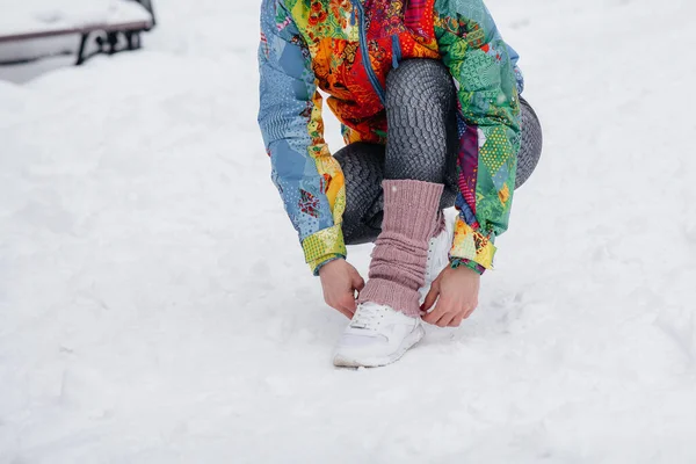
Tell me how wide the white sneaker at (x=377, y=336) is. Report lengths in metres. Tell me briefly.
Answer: My estimate is 0.11 m.
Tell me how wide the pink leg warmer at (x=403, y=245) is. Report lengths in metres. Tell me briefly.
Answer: My estimate is 0.09 m.
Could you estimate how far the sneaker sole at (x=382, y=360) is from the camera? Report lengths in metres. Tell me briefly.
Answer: Approximately 1.99 m.
